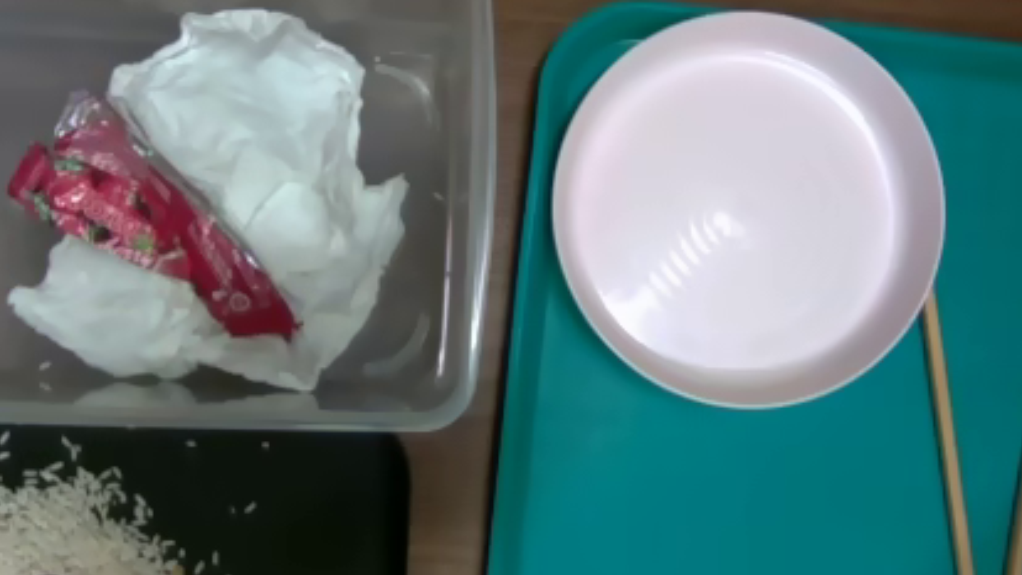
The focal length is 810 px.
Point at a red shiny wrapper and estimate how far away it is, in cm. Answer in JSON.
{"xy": [137, 215], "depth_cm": 35.2}
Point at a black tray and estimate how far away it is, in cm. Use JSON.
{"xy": [297, 561], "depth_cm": 38.4}
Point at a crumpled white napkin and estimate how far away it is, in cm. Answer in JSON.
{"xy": [260, 166], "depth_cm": 35.5}
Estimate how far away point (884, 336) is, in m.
0.38
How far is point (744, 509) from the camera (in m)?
0.39
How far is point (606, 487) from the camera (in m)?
0.39
